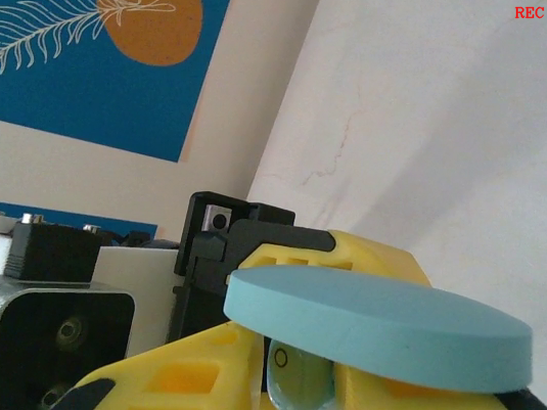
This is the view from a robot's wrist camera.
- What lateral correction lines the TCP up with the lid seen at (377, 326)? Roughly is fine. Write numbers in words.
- One centimetre right
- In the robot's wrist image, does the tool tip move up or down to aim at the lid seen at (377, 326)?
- Up
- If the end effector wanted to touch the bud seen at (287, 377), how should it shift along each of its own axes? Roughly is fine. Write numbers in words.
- Zero centimetres left, zero centimetres down, one centimetre back
